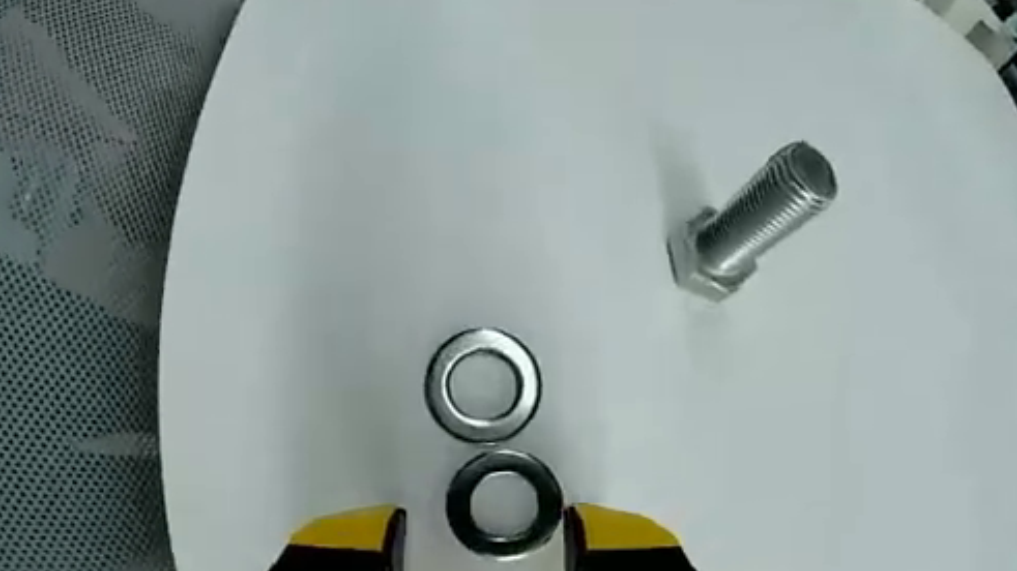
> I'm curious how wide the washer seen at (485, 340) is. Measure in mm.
Probably around 36 mm.
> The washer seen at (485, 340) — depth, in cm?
Maybe 14.0 cm.
